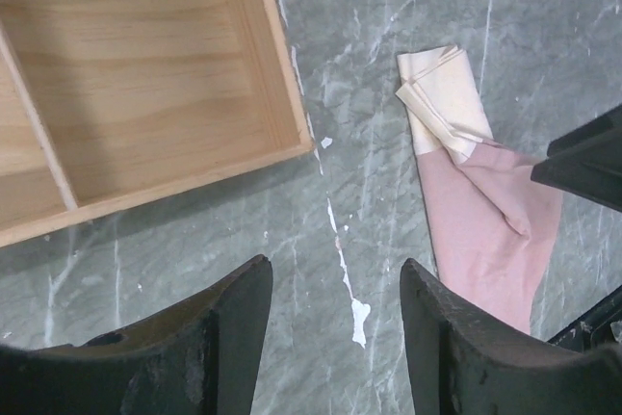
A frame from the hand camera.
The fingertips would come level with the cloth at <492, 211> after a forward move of 15.1 cm.
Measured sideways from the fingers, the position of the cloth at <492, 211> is 12.8 cm to the right.
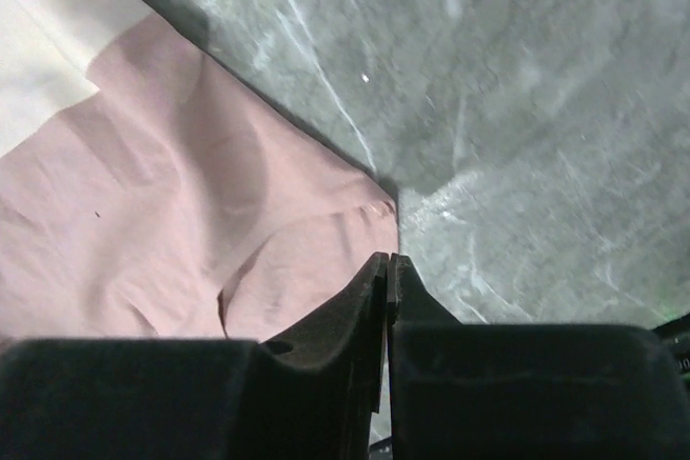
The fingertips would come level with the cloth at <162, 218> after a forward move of 3.7 cm.
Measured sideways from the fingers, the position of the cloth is 9.8 cm to the left.
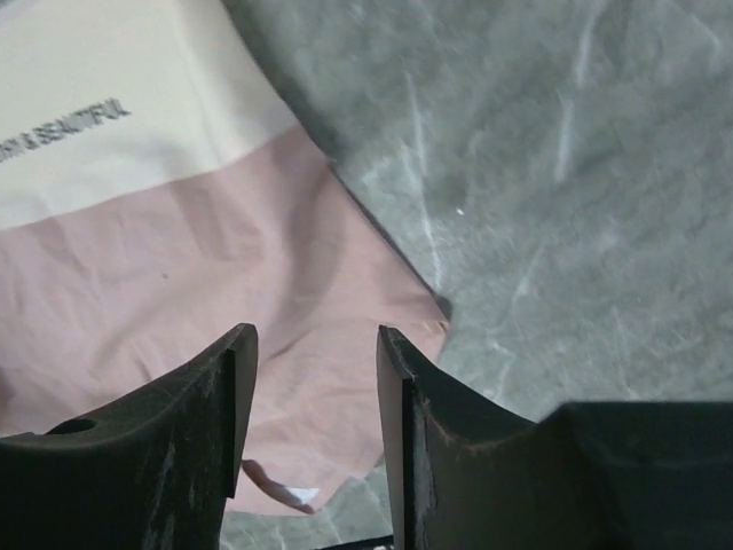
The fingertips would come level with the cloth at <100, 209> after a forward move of 8.1 cm.
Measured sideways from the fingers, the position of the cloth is 10.0 cm to the left.
